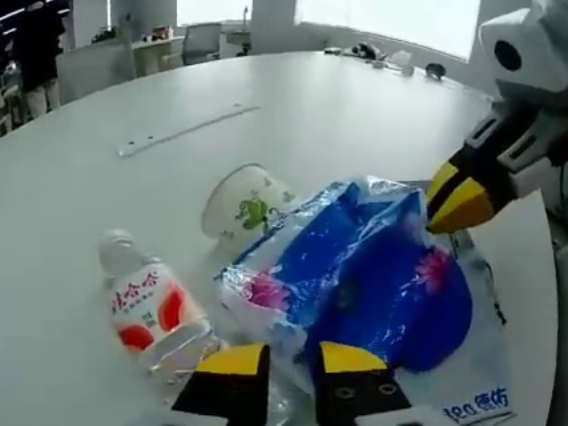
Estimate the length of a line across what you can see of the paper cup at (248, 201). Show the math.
True span ≈ 6.6 cm
Opposite edges: (213, 238), (273, 177)
Span in pixels = √((273 − 213)² + (238 − 177)²) = 86 px
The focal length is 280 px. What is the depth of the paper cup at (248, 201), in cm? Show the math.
Distance from the camera = focal length × true span / span in pixels = 280 × 6.6 / 86 = 21.5 cm
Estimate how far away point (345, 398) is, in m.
0.071
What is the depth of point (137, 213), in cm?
26.3
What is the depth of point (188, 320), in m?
0.127
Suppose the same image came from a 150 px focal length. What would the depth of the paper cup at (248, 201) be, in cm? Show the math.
Distance from the camera = focal length × true span / span in pixels = 150 × 6.6 / 86 = 11.5 cm
